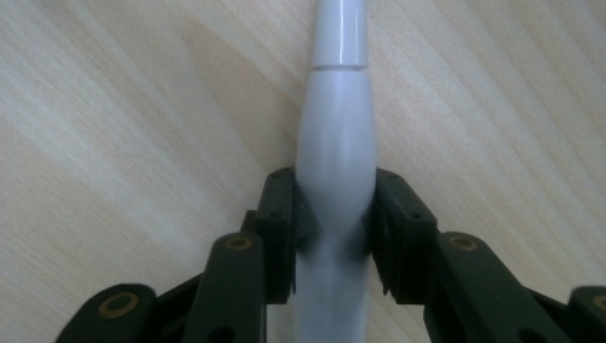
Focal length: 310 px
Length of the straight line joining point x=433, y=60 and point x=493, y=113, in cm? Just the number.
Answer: 2.9
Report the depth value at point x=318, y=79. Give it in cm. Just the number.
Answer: 8.0
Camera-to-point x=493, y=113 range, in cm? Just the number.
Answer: 10.6
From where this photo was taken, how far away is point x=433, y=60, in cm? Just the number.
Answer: 10.0
